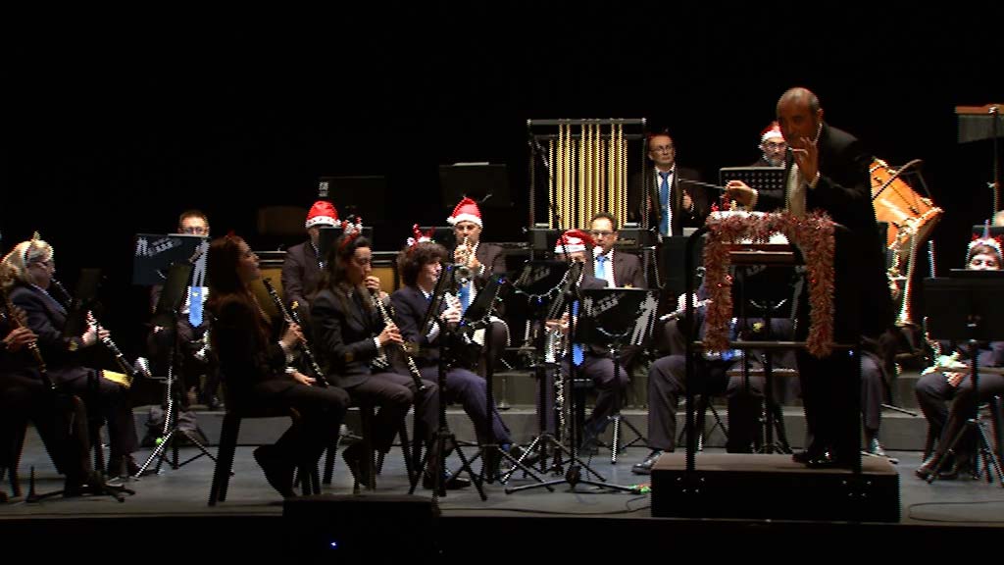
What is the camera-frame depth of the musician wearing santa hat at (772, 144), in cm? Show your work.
Opposite edges: (774, 121), (774, 167)
Real span across the view ≈ 31.1 cm
Span in the image = 167 - 121 = 46 px
Focal length ≈ 2480 px
Depth = focal length · real span / span in the image = 2480 · 31.1 / 46 = 1676.7 cm
